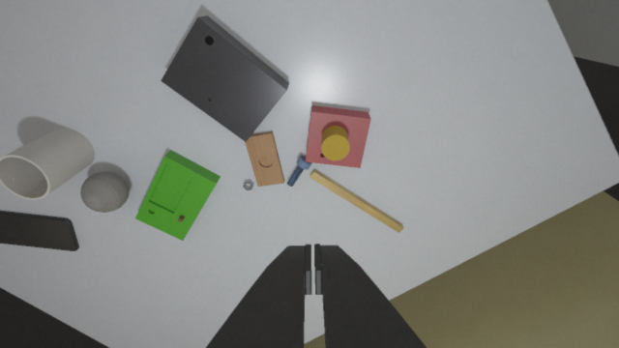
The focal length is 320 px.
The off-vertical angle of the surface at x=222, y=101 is 90 degrees.
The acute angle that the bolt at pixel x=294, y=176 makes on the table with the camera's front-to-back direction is 27 degrees.
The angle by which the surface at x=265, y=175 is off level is 0 degrees.
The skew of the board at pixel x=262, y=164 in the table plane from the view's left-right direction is 80 degrees.
